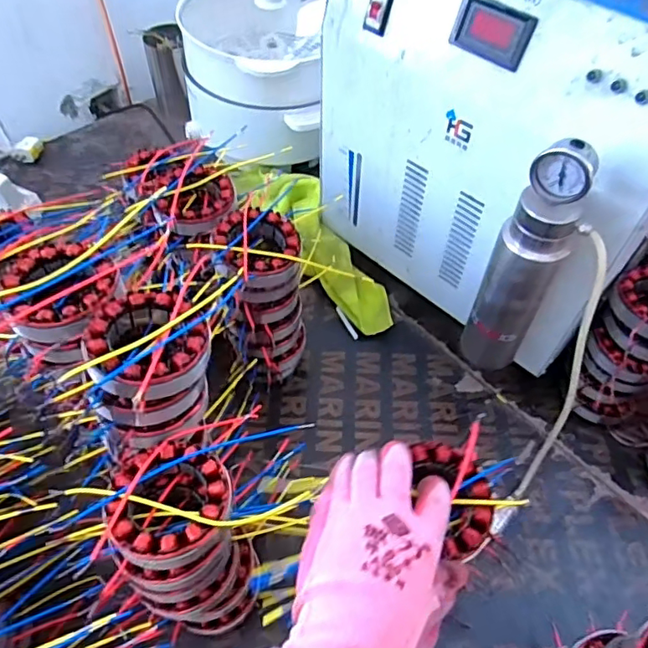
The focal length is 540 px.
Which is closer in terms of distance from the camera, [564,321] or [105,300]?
[105,300]

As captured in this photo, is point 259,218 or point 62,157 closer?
point 259,218

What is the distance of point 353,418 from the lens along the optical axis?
2.181ft

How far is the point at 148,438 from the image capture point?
0.415 m

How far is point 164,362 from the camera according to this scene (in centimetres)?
38.2

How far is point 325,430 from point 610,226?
0.376m

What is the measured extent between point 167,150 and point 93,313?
333mm

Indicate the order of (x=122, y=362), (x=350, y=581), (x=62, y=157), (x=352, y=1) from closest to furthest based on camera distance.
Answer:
(x=350, y=581)
(x=122, y=362)
(x=352, y=1)
(x=62, y=157)

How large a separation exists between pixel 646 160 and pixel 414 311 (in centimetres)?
36.8

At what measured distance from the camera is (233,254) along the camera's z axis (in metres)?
0.510

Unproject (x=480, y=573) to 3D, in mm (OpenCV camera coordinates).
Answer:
(162, 258, 563)

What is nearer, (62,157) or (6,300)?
(6,300)

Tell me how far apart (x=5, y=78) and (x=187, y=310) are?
30.25 inches

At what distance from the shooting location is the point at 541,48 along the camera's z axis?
1.445 feet

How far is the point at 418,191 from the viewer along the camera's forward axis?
61.0cm

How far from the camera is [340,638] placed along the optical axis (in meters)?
0.268

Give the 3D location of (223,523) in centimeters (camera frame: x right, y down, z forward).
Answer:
(-6.9, 13.7, 37.4)

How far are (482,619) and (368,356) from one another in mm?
320

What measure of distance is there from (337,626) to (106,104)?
3.645ft

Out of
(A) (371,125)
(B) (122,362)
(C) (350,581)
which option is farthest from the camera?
(A) (371,125)

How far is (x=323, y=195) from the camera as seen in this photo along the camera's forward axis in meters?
0.739

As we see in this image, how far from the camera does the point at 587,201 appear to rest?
1.526 feet

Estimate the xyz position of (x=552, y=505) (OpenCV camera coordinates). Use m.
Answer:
(0.253, 0.200, 0.600)
